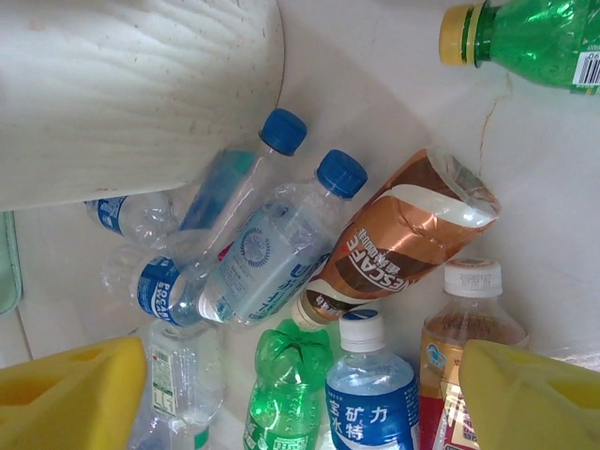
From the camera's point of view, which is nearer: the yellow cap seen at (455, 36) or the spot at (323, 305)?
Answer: The yellow cap seen at (455, 36).
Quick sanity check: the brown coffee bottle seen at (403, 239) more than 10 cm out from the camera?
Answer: Yes.
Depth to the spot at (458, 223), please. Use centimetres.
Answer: 18.5 cm.
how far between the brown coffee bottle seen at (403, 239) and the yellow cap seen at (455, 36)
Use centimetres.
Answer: 10.9 cm.
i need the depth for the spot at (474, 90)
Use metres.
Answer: 0.226 m.
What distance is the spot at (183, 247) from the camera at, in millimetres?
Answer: 325 mm.
